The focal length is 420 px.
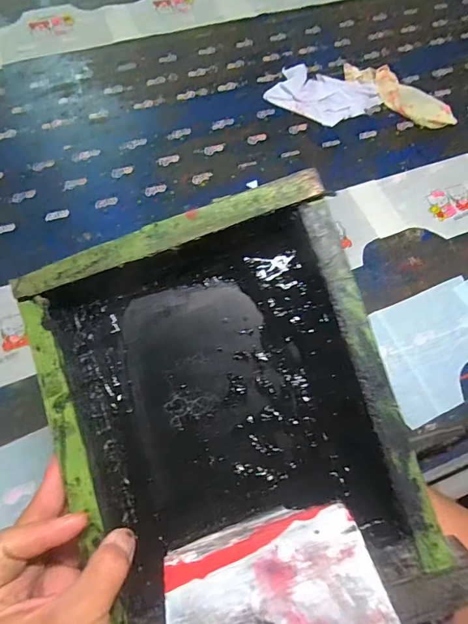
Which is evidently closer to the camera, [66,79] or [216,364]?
[216,364]

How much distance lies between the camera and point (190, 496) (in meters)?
0.305

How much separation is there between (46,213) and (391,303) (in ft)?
1.689

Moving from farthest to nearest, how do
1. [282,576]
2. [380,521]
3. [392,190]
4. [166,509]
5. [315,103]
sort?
[315,103]
[392,190]
[166,509]
[380,521]
[282,576]

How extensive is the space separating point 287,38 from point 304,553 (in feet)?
2.950

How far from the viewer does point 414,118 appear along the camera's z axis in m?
0.744

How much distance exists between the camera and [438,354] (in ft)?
1.835

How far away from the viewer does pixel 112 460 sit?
12.27 inches

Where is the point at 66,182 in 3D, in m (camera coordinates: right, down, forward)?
(-0.257, -0.198, 0.638)

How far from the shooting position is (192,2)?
864 mm

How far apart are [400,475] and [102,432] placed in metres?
0.208

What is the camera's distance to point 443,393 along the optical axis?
54.1cm

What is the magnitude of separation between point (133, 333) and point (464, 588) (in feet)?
0.882

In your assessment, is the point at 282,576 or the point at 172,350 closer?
the point at 282,576

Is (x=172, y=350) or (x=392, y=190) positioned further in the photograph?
(x=392, y=190)

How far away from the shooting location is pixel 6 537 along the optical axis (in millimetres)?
251

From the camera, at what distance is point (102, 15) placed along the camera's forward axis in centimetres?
81.6

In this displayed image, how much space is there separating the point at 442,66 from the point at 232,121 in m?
0.449

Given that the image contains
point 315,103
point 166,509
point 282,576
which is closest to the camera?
point 282,576

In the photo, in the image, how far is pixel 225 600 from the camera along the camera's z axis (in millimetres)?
245

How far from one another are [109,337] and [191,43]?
72.0 centimetres

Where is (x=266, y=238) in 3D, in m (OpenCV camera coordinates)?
(0.024, -0.054, 0.307)

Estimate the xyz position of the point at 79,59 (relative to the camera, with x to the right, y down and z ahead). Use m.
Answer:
(-0.282, -0.461, 0.762)
